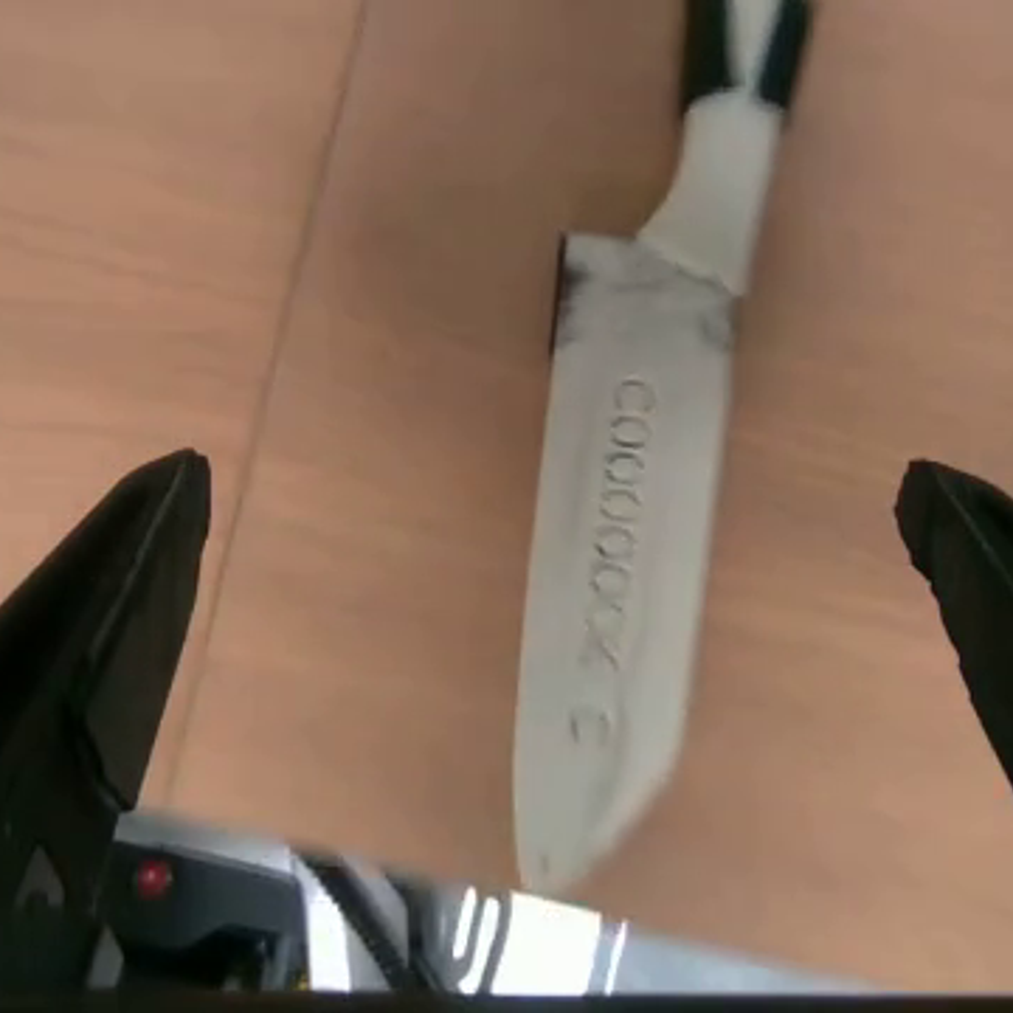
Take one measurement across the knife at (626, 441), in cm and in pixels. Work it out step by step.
Real size ≈ 4.6 cm
Edges: (544, 429), (722, 456)
Size in pixels = sqrt((722 - 544)^2 + (456 - 429)^2) = 180 px
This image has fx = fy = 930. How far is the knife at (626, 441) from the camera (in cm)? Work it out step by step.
Depth = focal length * real size / size in pixels = 930 * 4.6 / 180 = 23.8 cm
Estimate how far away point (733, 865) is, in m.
0.233
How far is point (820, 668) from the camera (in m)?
0.238
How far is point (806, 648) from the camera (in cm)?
23.8
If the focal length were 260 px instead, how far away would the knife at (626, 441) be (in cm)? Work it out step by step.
Depth = focal length * real size / size in pixels = 260 * 4.6 / 180 = 6.6 cm
